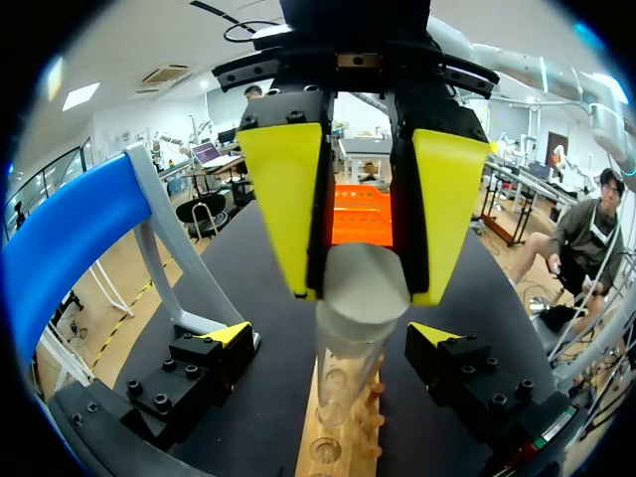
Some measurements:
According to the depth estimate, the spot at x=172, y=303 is 9.7 inches from the camera.
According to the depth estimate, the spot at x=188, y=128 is 158.7 inches from the camera.
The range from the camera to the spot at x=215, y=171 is 60.3 inches.
